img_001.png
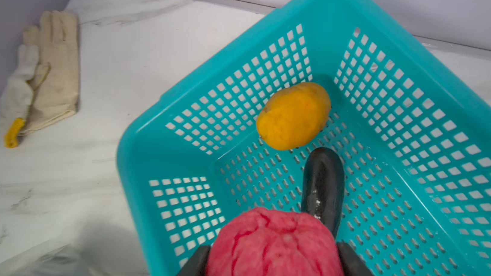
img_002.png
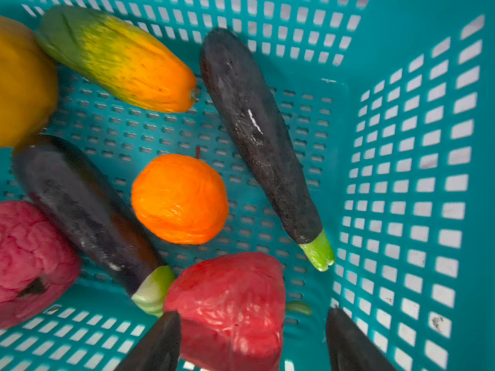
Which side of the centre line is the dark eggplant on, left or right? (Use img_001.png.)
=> right
